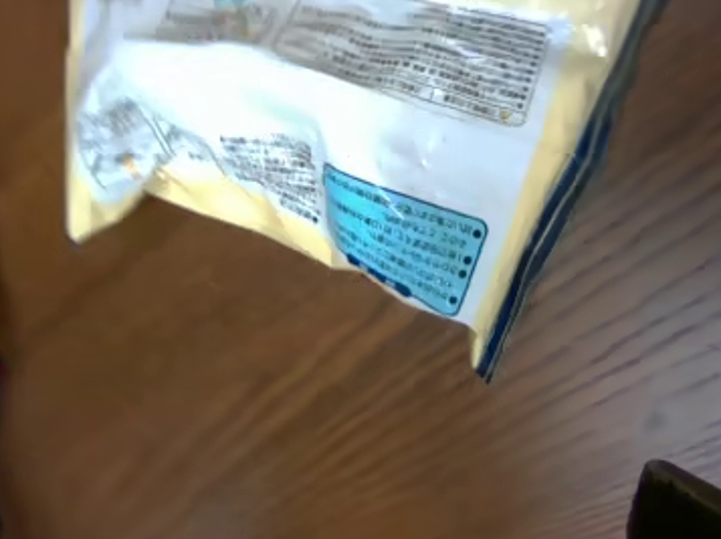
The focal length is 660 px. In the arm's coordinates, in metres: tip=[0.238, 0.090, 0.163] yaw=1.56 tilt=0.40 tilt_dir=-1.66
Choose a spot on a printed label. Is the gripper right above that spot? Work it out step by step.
Printed label: at (413, 241)
Where the gripper would land: (476, 215)
Error right in the image ≈ -0.019 m
Error up in the image ≈ -0.010 m
Image right, in the arm's axes = (cos(yaw), sin(yaw)) = (cos(1.56), sin(1.56)) = (0.011, 1.000)
Image up, in the arm's axes = (-sin(yaw), cos(yaw)) = (-1.000, 0.011)
Move = error right * image right + error up * image up = -0.019 * (0.011, 1.000) + (-0.010) * (-1.000, 0.011) = (0.010, -0.019) m
New position = tip + move = (0.238, 0.090) + (0.010, -0.019) = (0.248, 0.071) m
Distance to move = sqrt(0.010^2 + (-0.019)^2) = 0.021 m
Lined up (within 0.02 m)? 0.021 >= 0.02, so no
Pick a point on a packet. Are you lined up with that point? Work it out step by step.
Packet: at (350, 89)
Where the gripper would land: (476, 215)
Error right in the image ≈ -0.045 m
Error up in the image ≈ 0.036 m
Image right, in the arm's axes = (cos(yaw), sin(yaw)) = (cos(1.56), sin(1.56)) = (0.011, 1.000)
Image up, in the arm's axes = (-sin(yaw), cos(yaw)) = (-1.000, 0.011)
Move = error right * image right + error up * image up = -0.045 * (0.011, 1.000) + 0.036 * (-1.000, 0.011) = (-0.036, -0.045) m
New position = tip + move = (0.238, 0.090) + (-0.036, -0.045) = (0.202, 0.045) m
Distance to move = sqrt((-0.036)^2 + (-0.045)^2) = 0.058 m
Lined up (within 0.02 m)? 0.058 >= 0.02, so no
